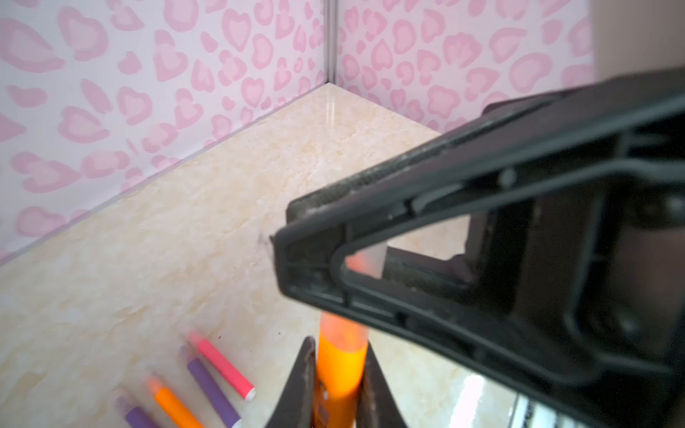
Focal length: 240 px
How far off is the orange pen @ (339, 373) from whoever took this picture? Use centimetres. Maybe 7.0 centimetres.
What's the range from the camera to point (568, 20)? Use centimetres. Roughly 43.6 centimetres.
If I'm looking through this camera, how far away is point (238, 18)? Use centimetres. Roughly 52.9 centimetres.
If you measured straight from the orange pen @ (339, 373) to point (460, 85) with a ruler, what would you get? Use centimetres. Approximately 70.9 centimetres.
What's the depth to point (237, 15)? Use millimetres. 525 millimetres or so.
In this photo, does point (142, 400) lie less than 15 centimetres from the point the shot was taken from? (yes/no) no
